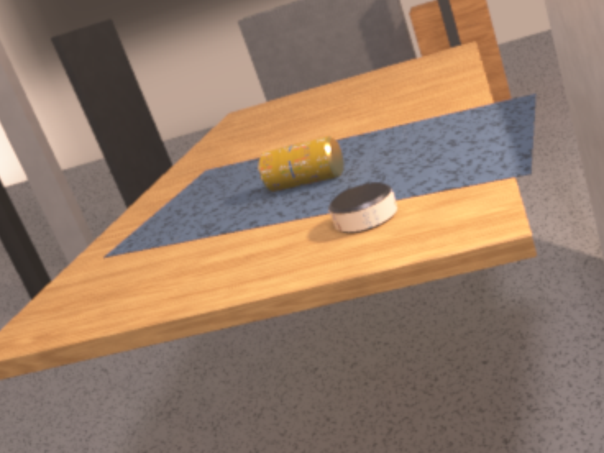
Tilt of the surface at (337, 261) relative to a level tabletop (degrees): 0
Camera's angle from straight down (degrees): 70
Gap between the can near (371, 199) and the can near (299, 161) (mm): 141
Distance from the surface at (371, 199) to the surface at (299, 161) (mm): 245
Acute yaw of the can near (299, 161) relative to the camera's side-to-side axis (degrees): 17
